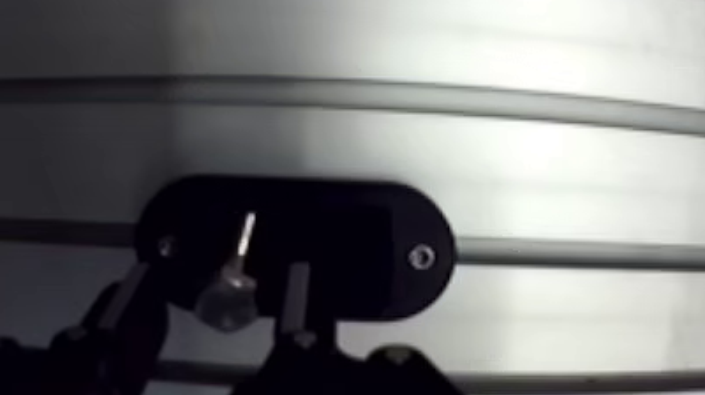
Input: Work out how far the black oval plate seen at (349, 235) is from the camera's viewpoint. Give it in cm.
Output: 21.0
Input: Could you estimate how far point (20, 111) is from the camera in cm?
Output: 21.4
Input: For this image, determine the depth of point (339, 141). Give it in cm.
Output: 21.7
